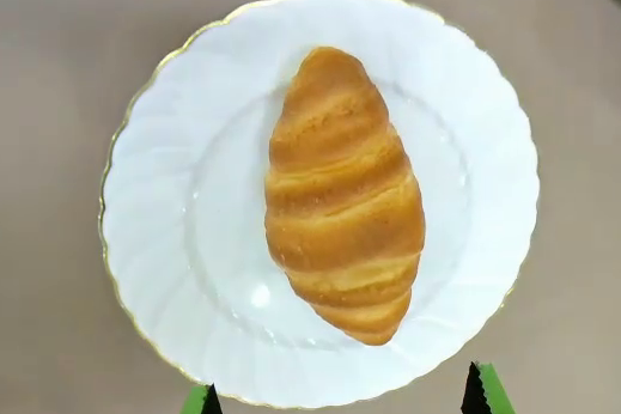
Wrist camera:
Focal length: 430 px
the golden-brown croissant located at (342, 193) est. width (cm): 6.4
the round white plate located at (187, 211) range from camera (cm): 18.9
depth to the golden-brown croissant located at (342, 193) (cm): 16.5
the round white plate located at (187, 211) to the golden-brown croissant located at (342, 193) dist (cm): 7.2
